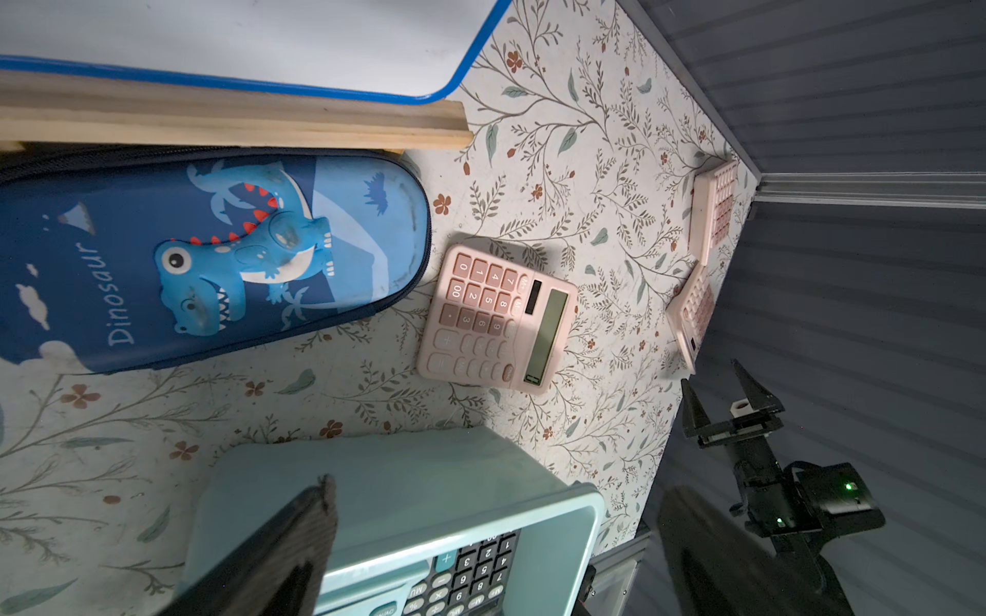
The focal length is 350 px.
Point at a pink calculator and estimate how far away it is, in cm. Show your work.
Location: (501, 315)
Opposite edges: (481, 384), (516, 264)
Apparent span = √((516 - 481)² + (384 - 264)²) = 125 px
Actual span ≈ 11.6 cm
Depth = focal length · actual span / apparent span = 350 · 11.6 / 125 = 32.5 cm
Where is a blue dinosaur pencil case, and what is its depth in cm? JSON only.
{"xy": [176, 255], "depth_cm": 17.9}
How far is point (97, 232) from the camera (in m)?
0.16
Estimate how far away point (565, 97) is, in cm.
33.9
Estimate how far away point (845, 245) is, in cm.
59.5
